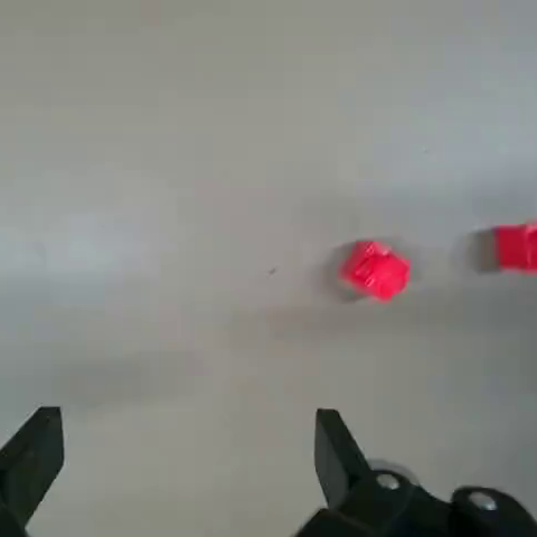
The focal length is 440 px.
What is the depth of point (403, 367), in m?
0.340
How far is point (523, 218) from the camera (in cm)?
31.6
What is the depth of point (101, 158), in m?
0.353
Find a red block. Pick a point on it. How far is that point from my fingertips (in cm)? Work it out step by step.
Where the fingertips would meet: at (191, 415), depth ≈ 15.6 cm
Red block: at (377, 271), depth ≈ 29.3 cm
Ahead = object depth − fingertip depth = 29.3 − 15.6 = 13.7 cm
Right of the fingertips ≈ 11.9 cm
Down from the fingertips ≈ -5.3 cm
Straight-line distance = √(ahead² + right² + down²) = √(13.7² + 11.9² + (-5.3)²) = 18.9 cm
